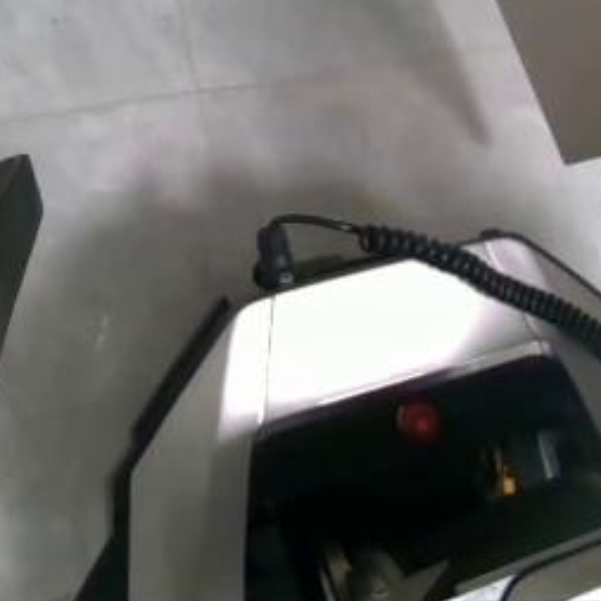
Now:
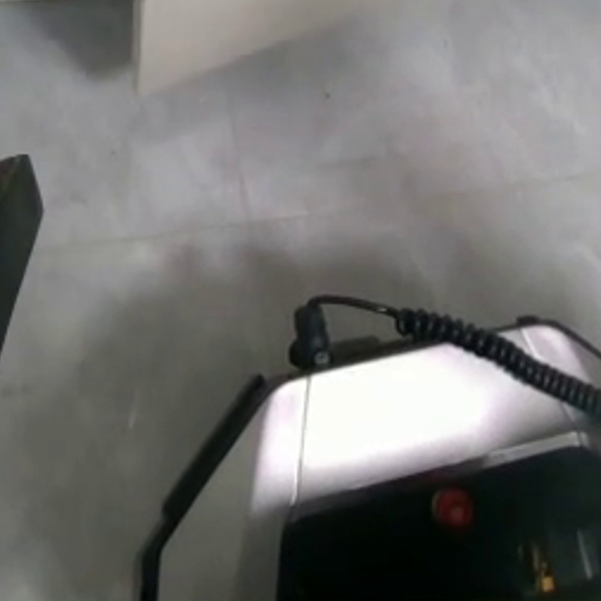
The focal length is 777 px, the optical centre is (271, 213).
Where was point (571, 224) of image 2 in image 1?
[521, 90]
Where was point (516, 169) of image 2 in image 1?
[467, 35]
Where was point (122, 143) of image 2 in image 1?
[63, 11]
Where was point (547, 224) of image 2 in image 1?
[498, 90]
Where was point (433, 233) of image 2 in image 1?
[385, 101]
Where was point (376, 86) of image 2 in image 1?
out of view
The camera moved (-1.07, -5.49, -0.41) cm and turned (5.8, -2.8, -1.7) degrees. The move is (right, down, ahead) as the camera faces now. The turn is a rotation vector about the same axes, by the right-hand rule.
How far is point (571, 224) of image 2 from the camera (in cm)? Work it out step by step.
In image 1: (521, 90)
Lens distortion: small
Corrected for the turn = (521, 90) rotated by (-5.8, 2.8, 1.7) degrees = (563, 176)
Disparity in y = 176 - 224 = -48 px
Pixels from centre = 176 - 213 = -37 px
Depth = (focal length * move down - pixels from centre * move ahead) / disparity = (777 * (-5.49) - (-37) * (-0.41)) / (-48) = (-4265.73 - 15.17) / (-48) = -4280.9 / (-48) = 89.2 cm
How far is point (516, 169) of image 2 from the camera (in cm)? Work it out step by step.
In image 1: (467, 35)
Lens distortion: small
Corrected for the turn = (467, 35) rotated by (-5.8, 2.8, 1.7) degrees = (508, 121)
Disparity in y = 121 - 169 = -48 px
Pixels from centre = 121 - 213 = -92 px
Depth = (focal length * move down - pixels from centre * move ahead) / disparity = (777 * (-5.49) - (-92) * (-0.41)) / (-48) = (-4265.73 - 37.72) / (-48) = -4303.45 / (-48) = 89.7 cm
